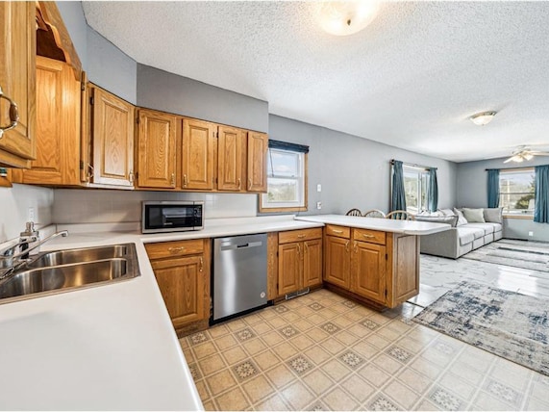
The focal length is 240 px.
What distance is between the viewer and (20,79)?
0.66 metres

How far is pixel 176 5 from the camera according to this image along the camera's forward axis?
158cm

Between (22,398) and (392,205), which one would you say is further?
(392,205)

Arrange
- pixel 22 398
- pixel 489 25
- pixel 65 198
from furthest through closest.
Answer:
1. pixel 65 198
2. pixel 489 25
3. pixel 22 398

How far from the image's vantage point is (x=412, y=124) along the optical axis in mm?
3929

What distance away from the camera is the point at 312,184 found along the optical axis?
12.8ft

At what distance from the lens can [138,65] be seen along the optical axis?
87.4 inches

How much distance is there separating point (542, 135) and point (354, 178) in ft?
11.3

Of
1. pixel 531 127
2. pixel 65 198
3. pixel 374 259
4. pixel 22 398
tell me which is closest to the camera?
pixel 22 398

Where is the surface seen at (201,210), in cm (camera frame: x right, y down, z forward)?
(-73, 5, 241)

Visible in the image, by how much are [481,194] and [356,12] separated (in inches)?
317

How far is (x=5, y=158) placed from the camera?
0.63 m

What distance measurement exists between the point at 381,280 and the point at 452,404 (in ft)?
3.73

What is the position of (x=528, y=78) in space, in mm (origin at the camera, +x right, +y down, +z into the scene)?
(2547, -1275, 2407)

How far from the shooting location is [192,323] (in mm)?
2153

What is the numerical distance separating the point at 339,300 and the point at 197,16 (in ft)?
9.76

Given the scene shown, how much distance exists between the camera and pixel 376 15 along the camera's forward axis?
5.33 ft

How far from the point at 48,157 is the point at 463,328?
3562 mm

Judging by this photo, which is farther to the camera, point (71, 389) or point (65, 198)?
point (65, 198)

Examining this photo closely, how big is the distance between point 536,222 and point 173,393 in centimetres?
916

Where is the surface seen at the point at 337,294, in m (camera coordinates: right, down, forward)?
(0.79, 1.10, 2.99)

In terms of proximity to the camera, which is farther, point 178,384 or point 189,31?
point 189,31

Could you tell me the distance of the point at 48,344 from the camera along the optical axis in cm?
59
